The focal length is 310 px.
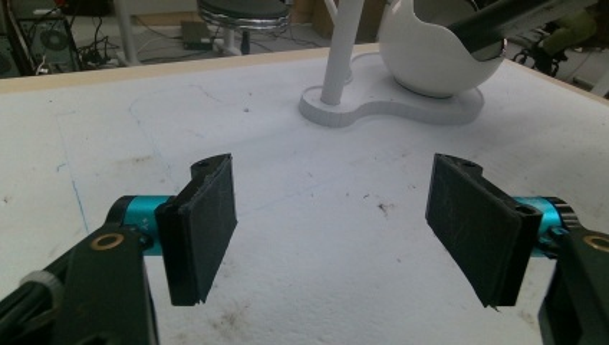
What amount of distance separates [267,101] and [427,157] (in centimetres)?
16.4

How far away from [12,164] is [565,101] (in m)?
0.637

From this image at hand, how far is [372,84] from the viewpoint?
360mm

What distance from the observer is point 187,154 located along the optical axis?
237 millimetres

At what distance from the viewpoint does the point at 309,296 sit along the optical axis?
165mm

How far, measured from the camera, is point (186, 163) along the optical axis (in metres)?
0.229

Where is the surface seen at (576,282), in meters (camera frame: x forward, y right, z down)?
(0.061, 0.054, 0.022)

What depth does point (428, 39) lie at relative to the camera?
29.7 centimetres

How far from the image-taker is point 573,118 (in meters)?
0.410

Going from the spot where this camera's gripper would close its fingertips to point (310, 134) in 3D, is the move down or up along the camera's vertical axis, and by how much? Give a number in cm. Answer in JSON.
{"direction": "up", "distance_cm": 4.2}

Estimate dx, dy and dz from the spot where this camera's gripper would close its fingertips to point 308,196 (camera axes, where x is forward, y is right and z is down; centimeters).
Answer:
(10.9, -0.7, 0.9)

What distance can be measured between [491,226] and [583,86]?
3745mm

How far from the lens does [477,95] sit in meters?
0.385

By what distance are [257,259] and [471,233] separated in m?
0.121

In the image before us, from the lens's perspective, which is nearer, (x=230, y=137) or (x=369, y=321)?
(x=369, y=321)

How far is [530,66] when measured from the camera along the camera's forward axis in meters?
2.937

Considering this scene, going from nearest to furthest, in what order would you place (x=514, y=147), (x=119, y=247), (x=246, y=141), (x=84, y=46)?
1. (x=119, y=247)
2. (x=246, y=141)
3. (x=514, y=147)
4. (x=84, y=46)

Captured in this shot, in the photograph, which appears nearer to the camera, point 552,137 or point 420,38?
point 420,38

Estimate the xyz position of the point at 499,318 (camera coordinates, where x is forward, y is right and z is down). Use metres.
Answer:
(0.172, 0.108, 0.081)

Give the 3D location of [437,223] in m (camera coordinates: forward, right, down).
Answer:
(0.115, 0.049, 0.019)

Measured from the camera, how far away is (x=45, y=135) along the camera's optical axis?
22.8cm

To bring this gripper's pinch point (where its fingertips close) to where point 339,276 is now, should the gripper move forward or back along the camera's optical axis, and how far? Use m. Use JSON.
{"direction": "forward", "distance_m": 0.063}

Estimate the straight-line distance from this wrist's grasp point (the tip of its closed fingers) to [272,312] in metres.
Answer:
0.079

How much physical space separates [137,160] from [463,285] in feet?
0.760

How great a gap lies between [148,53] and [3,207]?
6.331 ft

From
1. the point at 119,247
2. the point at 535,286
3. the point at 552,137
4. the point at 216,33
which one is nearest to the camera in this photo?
the point at 119,247

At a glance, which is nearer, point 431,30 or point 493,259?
point 493,259
